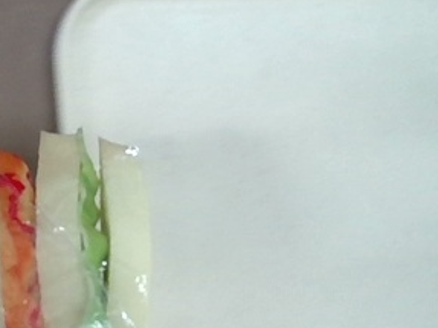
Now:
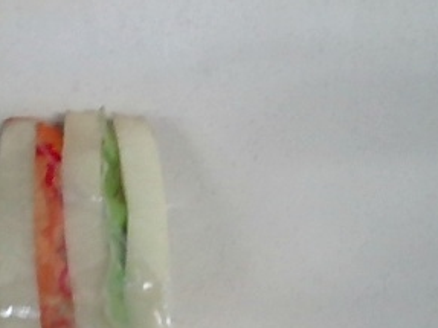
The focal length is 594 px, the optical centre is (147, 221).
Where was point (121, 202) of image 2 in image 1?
moved
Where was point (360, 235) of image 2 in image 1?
[386, 201]
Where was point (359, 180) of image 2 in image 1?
[385, 158]
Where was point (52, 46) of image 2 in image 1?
[151, 61]
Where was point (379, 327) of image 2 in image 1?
[402, 275]
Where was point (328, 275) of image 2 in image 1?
[361, 233]
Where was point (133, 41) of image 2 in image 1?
[210, 55]
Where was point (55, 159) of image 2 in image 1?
moved
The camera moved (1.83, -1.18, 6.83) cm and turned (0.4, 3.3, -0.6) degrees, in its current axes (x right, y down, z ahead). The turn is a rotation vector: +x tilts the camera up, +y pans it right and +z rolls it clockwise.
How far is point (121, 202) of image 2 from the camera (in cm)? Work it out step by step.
Same point in image 1: it moved, so can't triangulate
Estimated depth ≈ 15.1 cm
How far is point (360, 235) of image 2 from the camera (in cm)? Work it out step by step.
Same point in image 1: (386, 201)
Lens distortion: small
Without the rotation = (386, 201) rotated by (-0.4, -3.3, 0.6) degrees = (347, 208)
Parallax in y = 208 - 235 = -27 px
Pixels from centre = 208 - 221 = -13 px
Depth = (focal length × move down - pixels from centre × move ahead) / parallax = (594 × (-1.18) - (-13) × 6.83) / (-27) = (-700.92 - (-88.79)) / (-27) = -612.13 / (-27) = 22.7 cm
